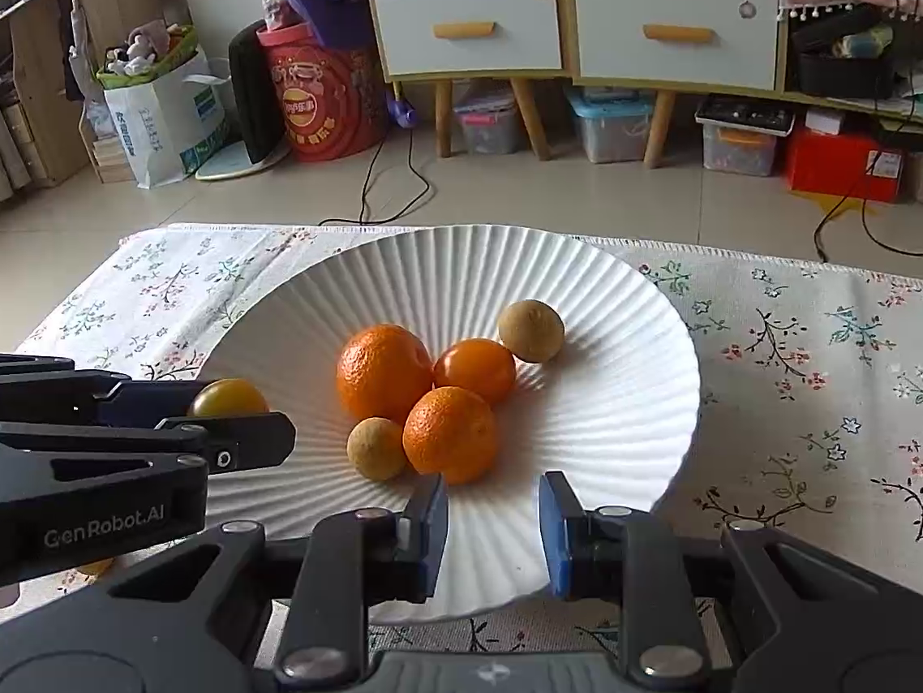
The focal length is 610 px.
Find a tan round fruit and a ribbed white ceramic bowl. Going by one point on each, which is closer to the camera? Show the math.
Tan round fruit: pixel (530, 327), depth ≈ 25.1 cm
Ribbed white ceramic bowl: pixel (607, 415), depth ≈ 22.6 cm
Depths: 22.6 < 25.1
Closer: ribbed white ceramic bowl
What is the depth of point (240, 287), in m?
0.374
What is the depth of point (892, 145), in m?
0.884
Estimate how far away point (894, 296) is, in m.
0.289
